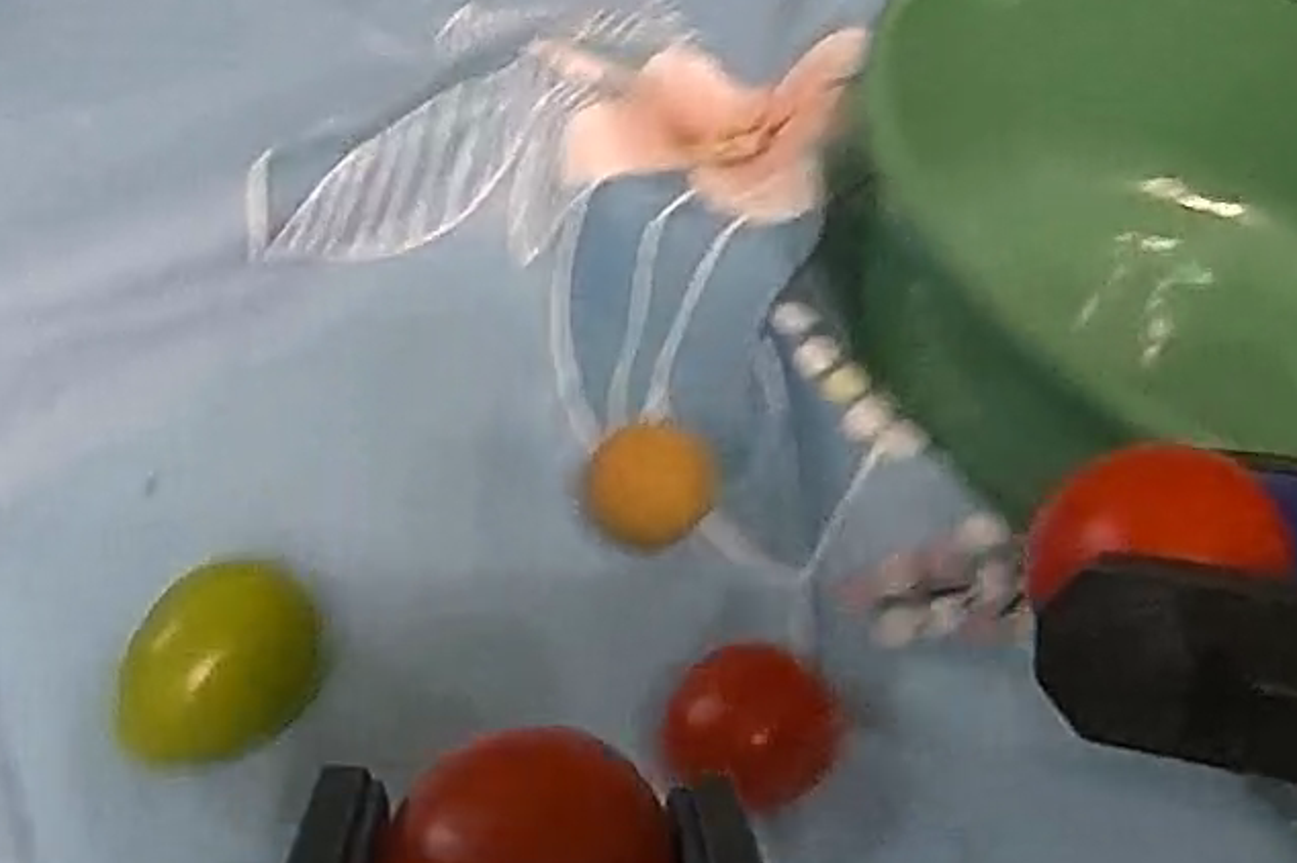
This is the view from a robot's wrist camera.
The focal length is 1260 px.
* **the green fruit at x=226, y=657 est. width (cm):** 3.7
* **measured distance the green fruit at x=226, y=657 to the green bowl at x=1134, y=195 (cm):** 27.0
* **3D dist the red tomato at x=532, y=859 to the blue flowered cloth at x=9, y=176 (cm):** 28.9
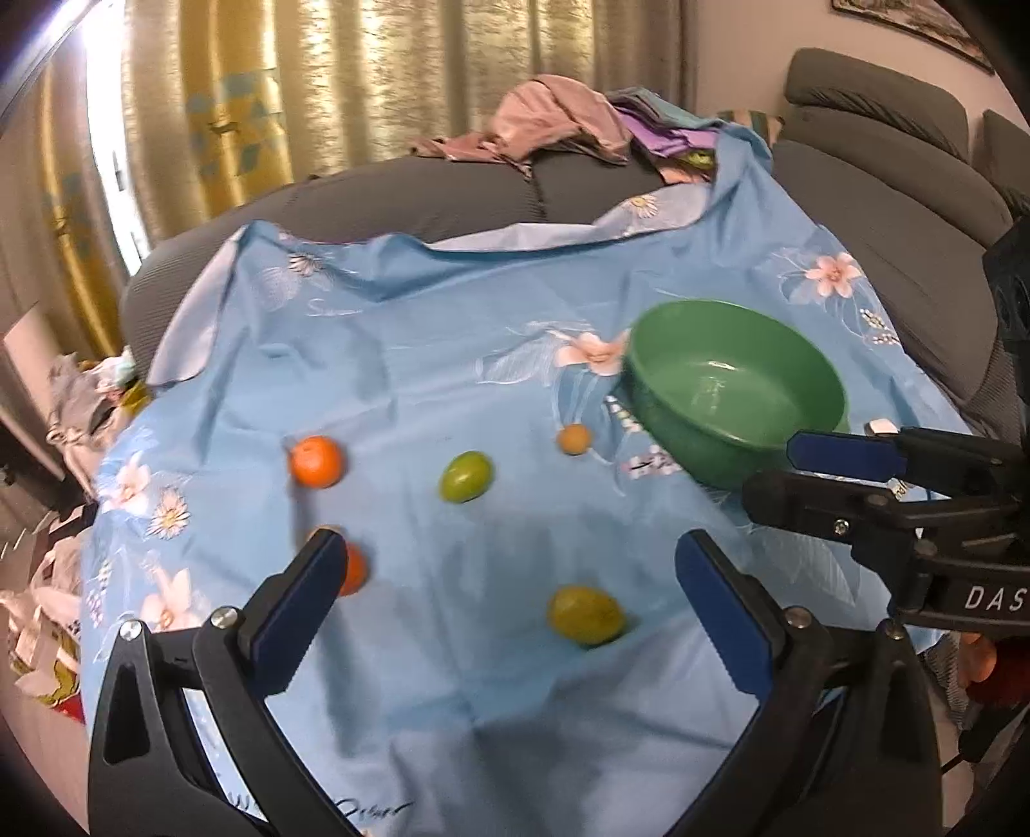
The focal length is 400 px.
* **measured distance the green fruit at x=467, y=478 to the green bowl at x=720, y=382 (cm):** 27.4
* **3D dist the blue flowered cloth at x=438, y=707 to the orange fruit at x=316, y=457 (cm):** 21.3
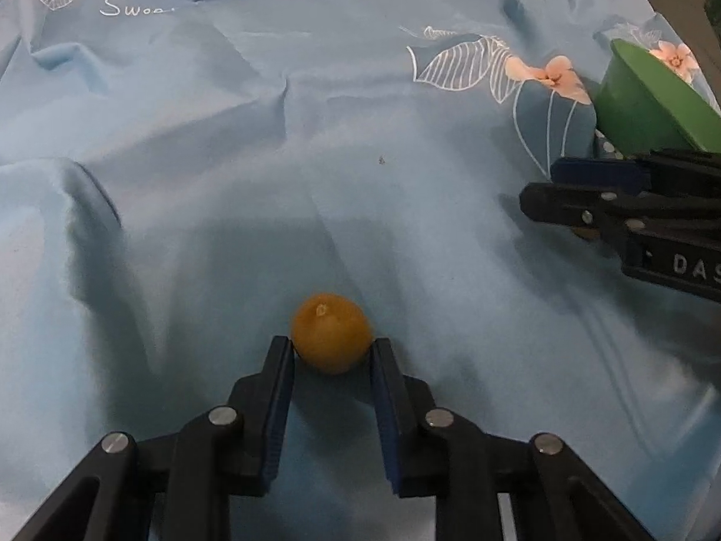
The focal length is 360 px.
* **measured distance the blue sheet at x=206, y=124 to the small yellow-orange fruit at x=330, y=331 (cm):** 10.9
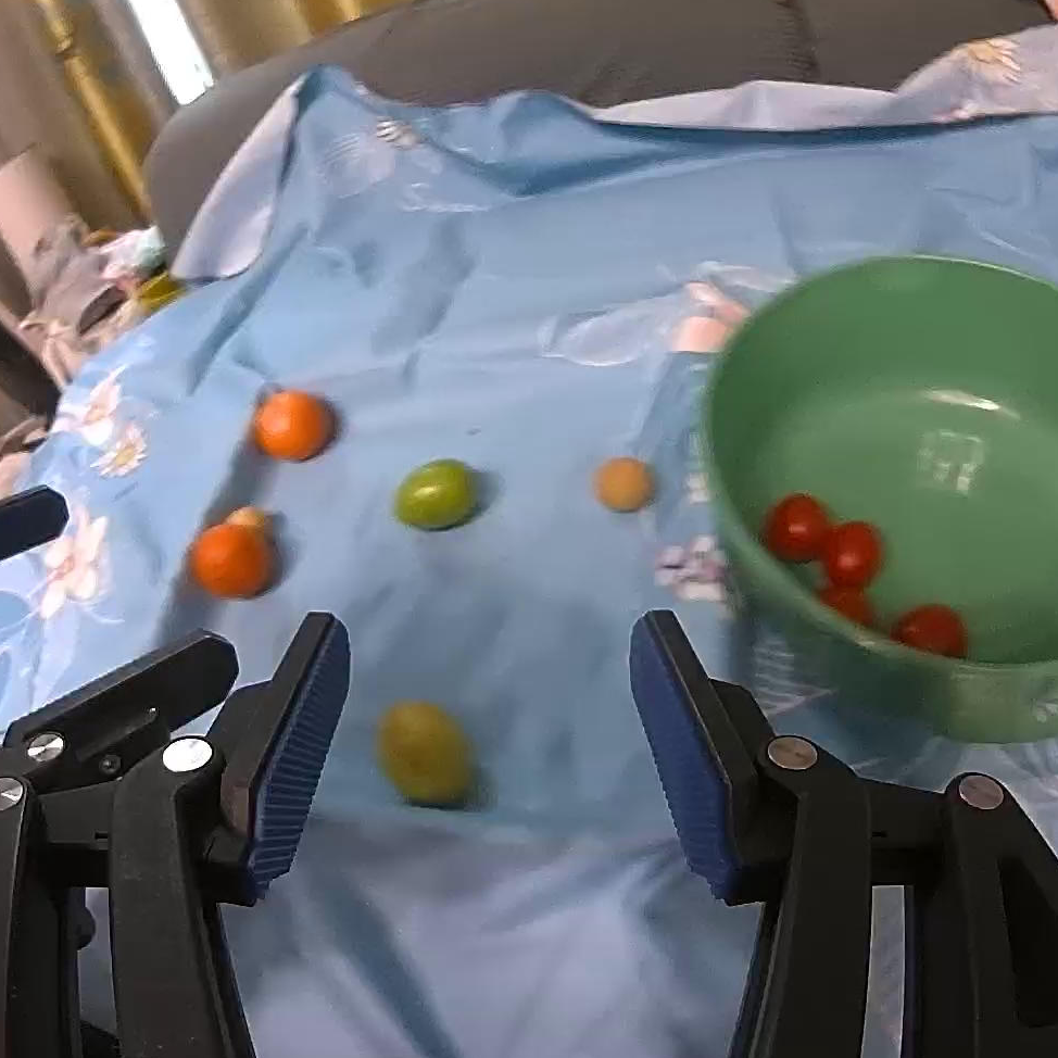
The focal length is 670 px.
* **measured distance the yellow fruit at x=621, y=479 to the green fruit at x=435, y=494 (cm):** 9.1
